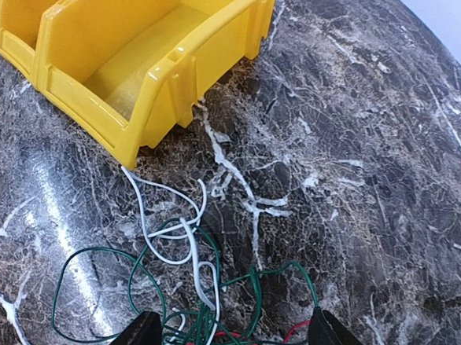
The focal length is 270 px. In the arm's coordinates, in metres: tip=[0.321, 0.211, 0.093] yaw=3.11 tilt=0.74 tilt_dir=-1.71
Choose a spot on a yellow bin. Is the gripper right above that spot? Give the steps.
Yellow bin: at (127, 66)
Spot straight below the gripper: (223, 301)
Offset right in the image ≈ -0.089 m
Offset up in the image ≈ 0.188 m
Image right, in the arm's axes = (cos(yaw), sin(yaw)) = (cos(3.11), sin(3.11)) = (-1.000, 0.032)
Image up, in the arm's axes = (-sin(yaw), cos(yaw)) = (-0.032, -1.000)
Move = offset right · image right + offset up · image up = -0.089 · (-1.000, 0.032) + 0.188 · (-0.032, -1.000) = (0.083, -0.191) m
Target = tip + move = (0.321, 0.211) + (0.083, -0.191) = (0.404, 0.020) m
Distance to move = √(0.083² + (-0.191)²) = 0.208 m
Lined up (within 0.02 m)? 0.208 ≥ 0.02, so no
